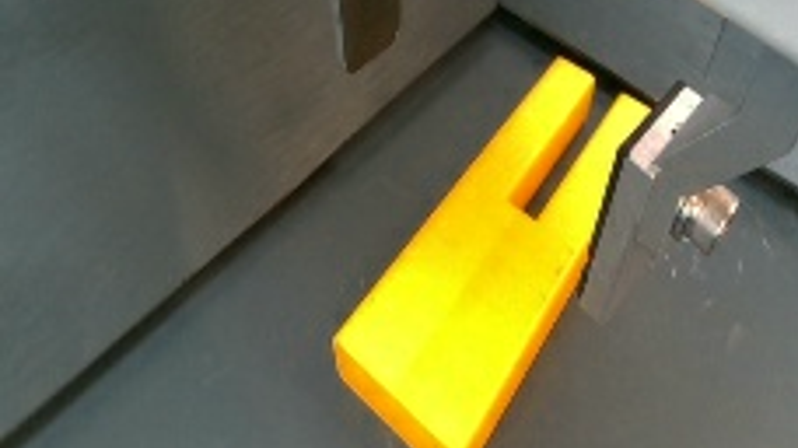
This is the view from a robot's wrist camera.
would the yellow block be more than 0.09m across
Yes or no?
No
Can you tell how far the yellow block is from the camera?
0.179m
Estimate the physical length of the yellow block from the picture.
0.149m
